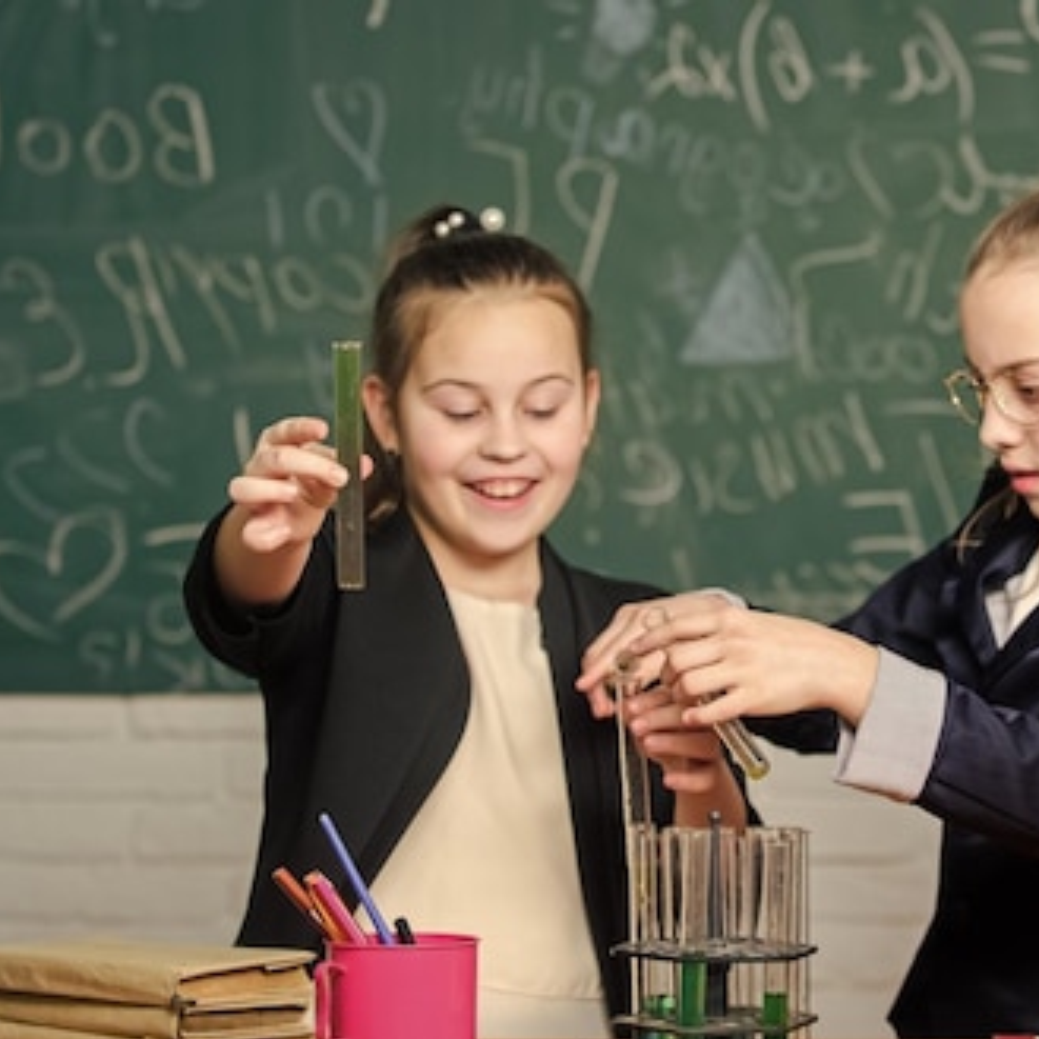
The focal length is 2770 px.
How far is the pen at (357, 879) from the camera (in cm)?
187.1
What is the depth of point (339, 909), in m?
1.887
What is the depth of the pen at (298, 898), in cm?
190.7
